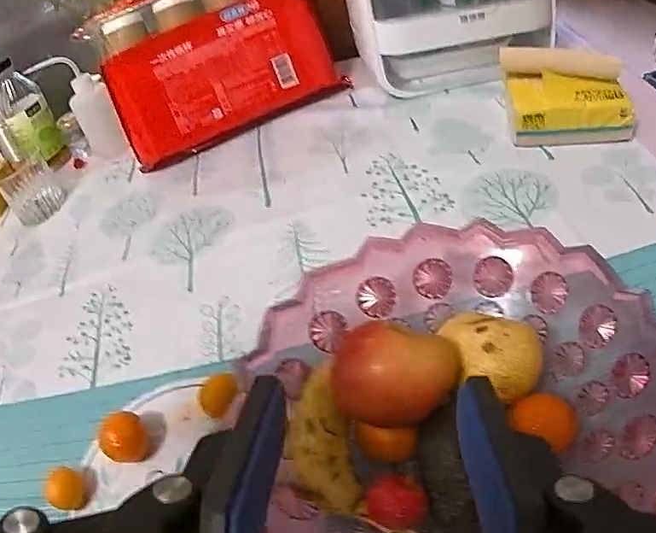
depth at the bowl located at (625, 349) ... 28.6 cm
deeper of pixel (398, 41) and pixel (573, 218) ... Pixel (398, 41)
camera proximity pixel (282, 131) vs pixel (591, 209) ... Pixel (591, 209)
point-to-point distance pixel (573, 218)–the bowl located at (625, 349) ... 18.1 cm
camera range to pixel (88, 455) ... 37.8 cm
